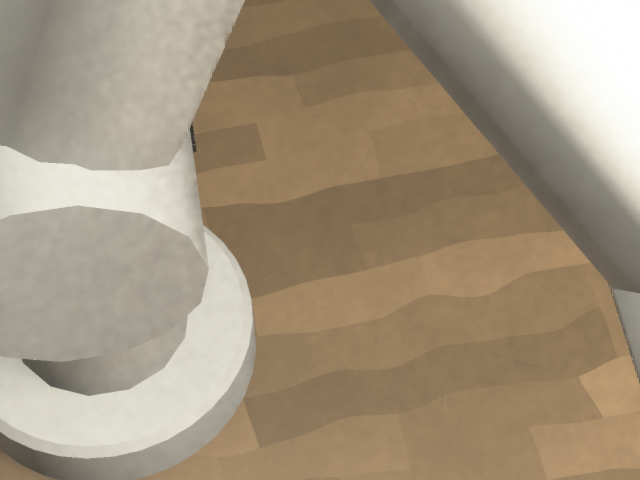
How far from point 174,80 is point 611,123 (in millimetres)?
189

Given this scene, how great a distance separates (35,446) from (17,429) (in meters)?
0.011

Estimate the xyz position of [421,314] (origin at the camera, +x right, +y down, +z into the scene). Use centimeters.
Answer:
(5.0, 3.7, 75.5)

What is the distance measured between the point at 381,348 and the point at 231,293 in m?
0.080

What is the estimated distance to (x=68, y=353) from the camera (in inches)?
24.72

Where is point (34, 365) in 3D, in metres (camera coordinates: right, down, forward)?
(-0.129, 0.057, 0.693)

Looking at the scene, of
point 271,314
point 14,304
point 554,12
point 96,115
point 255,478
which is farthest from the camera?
point 271,314

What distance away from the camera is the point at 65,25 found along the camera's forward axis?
50.7 cm

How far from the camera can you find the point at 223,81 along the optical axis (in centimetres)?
84.2

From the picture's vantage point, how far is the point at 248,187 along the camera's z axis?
80.1 centimetres

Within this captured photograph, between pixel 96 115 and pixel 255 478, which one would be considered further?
pixel 255 478

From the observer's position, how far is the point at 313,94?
0.836 meters

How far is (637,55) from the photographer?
1.262ft

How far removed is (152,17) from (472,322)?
0.307m

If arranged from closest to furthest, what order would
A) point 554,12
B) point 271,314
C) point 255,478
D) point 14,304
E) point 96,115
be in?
point 554,12, point 96,115, point 14,304, point 255,478, point 271,314

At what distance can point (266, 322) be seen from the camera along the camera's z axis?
755mm

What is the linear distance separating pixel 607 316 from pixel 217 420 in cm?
19.9

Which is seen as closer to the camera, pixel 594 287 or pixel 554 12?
pixel 554 12

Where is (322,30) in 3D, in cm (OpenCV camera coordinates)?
(0.1, -11.8, 86.2)

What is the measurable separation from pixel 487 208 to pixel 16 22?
33.2 cm

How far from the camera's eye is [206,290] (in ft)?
2.378

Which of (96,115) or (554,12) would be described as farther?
(96,115)

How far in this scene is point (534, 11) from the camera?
1.276 ft
